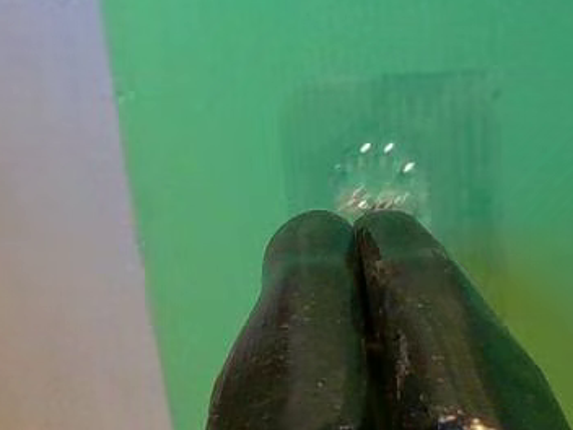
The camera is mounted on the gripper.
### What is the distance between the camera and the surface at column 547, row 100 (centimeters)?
10.9 cm

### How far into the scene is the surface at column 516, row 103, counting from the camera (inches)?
4.5 in

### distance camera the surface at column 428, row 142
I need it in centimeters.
12.7 cm

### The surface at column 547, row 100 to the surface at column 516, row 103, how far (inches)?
0.2 in

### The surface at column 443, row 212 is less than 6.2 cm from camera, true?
Nope

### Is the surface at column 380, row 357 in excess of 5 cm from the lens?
Yep

